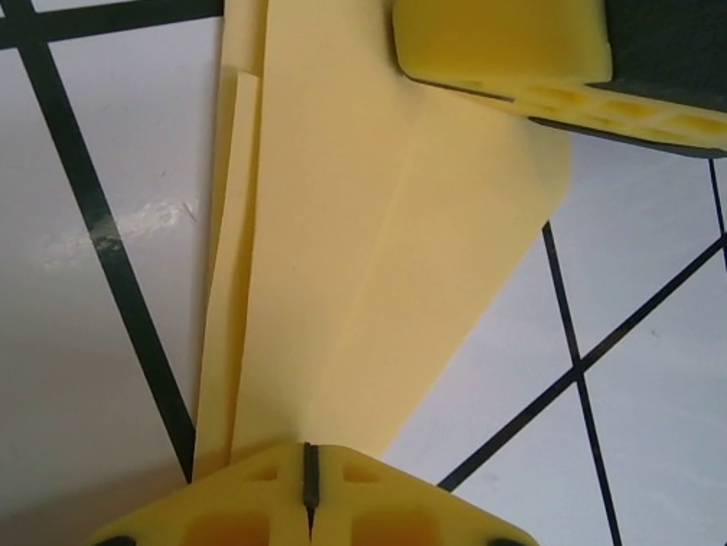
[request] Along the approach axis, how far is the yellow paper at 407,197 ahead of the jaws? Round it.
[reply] 4 centimeters.
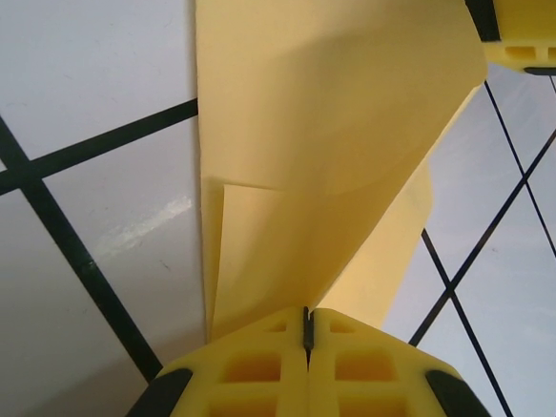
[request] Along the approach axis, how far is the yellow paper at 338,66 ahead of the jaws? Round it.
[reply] 6 centimeters.
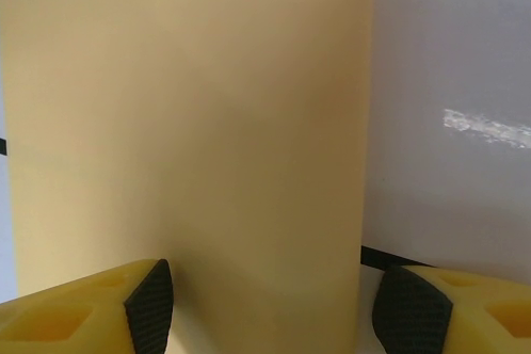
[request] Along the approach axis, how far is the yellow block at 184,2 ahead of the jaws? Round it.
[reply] 1 centimeter.
